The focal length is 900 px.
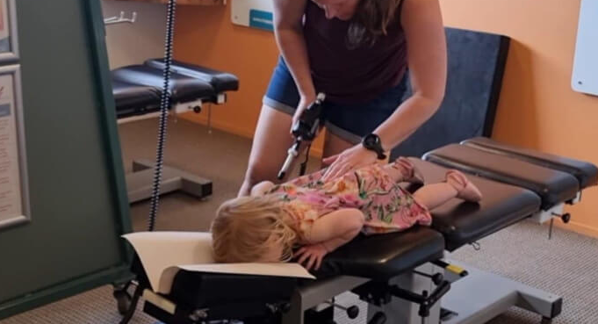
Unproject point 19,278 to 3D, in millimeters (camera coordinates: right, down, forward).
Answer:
(-743, 312, 2454)

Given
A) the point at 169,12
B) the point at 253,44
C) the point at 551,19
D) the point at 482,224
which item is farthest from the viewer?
the point at 253,44

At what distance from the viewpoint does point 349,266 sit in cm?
193

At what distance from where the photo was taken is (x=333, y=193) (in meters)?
2.06

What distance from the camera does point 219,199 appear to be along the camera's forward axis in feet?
12.5

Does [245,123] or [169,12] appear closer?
[169,12]

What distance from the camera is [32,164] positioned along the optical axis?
2.44 meters

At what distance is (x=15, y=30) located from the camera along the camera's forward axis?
7.68ft

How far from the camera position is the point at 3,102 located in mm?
2341

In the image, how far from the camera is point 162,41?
5.05 m

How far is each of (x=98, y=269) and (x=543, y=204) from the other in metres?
1.29

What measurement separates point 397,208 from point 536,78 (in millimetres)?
1743

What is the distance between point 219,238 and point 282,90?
0.84m

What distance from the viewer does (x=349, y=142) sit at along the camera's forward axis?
2574mm

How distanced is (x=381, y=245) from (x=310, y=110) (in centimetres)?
56

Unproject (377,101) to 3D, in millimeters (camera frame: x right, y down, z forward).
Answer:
(218, -169, 2495)

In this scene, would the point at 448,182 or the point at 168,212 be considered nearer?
the point at 448,182

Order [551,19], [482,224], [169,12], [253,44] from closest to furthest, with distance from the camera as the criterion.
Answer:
[482,224], [169,12], [551,19], [253,44]

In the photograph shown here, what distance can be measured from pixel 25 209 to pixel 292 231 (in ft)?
2.90

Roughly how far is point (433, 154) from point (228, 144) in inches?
80.9

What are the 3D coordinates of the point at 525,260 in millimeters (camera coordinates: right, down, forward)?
(848, 369, 3302)

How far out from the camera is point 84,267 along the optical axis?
8.57 ft
